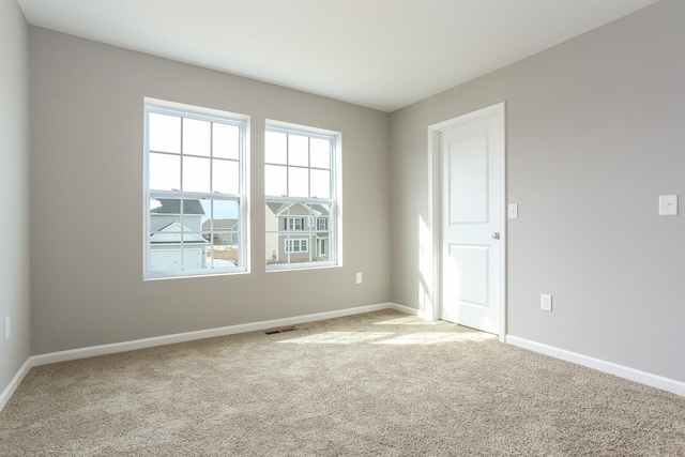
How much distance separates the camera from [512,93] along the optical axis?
3.21 metres

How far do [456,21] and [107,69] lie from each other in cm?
275

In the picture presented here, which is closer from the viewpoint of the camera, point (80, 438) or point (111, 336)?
point (80, 438)

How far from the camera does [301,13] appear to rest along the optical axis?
2514mm

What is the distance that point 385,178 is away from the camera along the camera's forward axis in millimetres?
4648

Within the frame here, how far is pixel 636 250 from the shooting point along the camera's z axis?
245 cm

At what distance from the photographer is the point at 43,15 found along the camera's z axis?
2.56m

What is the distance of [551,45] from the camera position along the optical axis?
289 centimetres

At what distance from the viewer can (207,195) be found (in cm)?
348

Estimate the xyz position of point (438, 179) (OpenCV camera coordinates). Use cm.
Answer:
(107, -55, 407)

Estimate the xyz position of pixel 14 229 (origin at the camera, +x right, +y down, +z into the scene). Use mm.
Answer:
(-2105, 7, 2334)

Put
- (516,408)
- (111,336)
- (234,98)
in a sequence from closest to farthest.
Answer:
(516,408) → (111,336) → (234,98)

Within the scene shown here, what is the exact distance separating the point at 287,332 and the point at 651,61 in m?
3.53

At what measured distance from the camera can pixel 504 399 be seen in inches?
84.7

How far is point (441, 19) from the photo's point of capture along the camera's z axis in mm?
2576

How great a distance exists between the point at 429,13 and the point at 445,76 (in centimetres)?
109

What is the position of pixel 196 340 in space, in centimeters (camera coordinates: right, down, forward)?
(-132, 102, 329)

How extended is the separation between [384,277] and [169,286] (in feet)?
8.27

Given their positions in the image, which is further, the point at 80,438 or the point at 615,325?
the point at 615,325

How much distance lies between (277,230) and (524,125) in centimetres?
257

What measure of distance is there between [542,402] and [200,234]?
302 centimetres

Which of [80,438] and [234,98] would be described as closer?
[80,438]

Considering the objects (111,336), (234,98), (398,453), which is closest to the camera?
(398,453)
